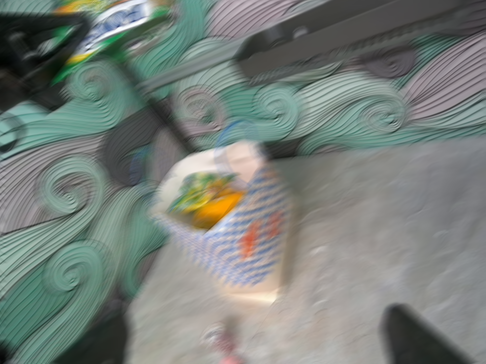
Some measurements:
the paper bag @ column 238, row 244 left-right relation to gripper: left
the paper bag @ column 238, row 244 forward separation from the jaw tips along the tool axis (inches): 11.7
